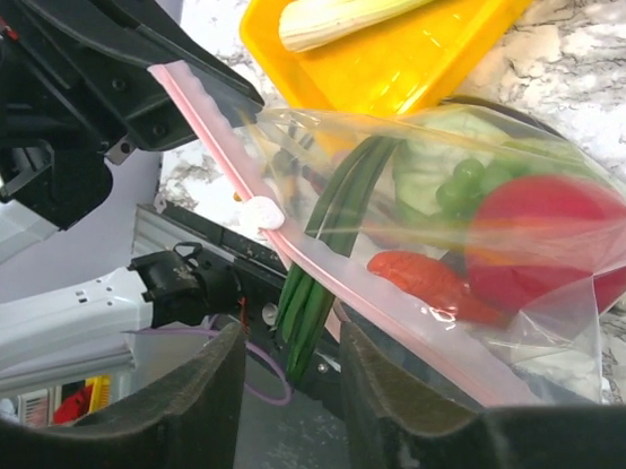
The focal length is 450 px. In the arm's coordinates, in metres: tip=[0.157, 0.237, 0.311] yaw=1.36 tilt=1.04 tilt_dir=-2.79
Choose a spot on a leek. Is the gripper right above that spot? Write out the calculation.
Leek: pixel (312, 23)
Where the gripper would land: (540, 281)
Error right in the image ≈ -0.202 m
Error up in the image ≈ 0.260 m
Image right, in the arm's axes = (cos(yaw), sin(yaw)) = (cos(1.36), sin(1.36)) = (0.209, 0.978)
Image up, in the arm's axes = (-sin(yaw), cos(yaw)) = (-0.978, 0.209)
Move = error right × image right + error up × image up = -0.202 × (0.209, 0.978) + 0.260 × (-0.978, 0.209) = (-0.296, -0.143) m
New position = tip + move = (0.157, 0.237) + (-0.296, -0.143) = (-0.139, 0.094) m
Length of the move = √((-0.296)² + (-0.143)²) = 0.329 m
Lined up (within 0.02 m)? 0.329 ≥ 0.02, so no
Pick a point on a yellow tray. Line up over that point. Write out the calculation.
Yellow tray: pixel (398, 67)
Where the gripper would land: (540, 281)
Error right in the image ≈ -0.130 m
Error up in the image ≈ 0.209 m
Image right, in the arm's axes = (cos(yaw), sin(yaw)) = (cos(1.36), sin(1.36)) = (0.209, 0.978)
Image up, in the arm's axes = (-sin(yaw), cos(yaw)) = (-0.978, 0.209)
Move = error right × image right + error up × image up = -0.130 × (0.209, 0.978) + 0.209 × (-0.978, 0.209) = (-0.232, -0.083) m
New position = tip + move = (0.157, 0.237) + (-0.232, -0.083) = (-0.075, 0.154) m
Length of the move = √((-0.232)² + (-0.083)²) = 0.246 m
Lined up before moving (within 0.02 m)? 0.246 ≥ 0.02, so no
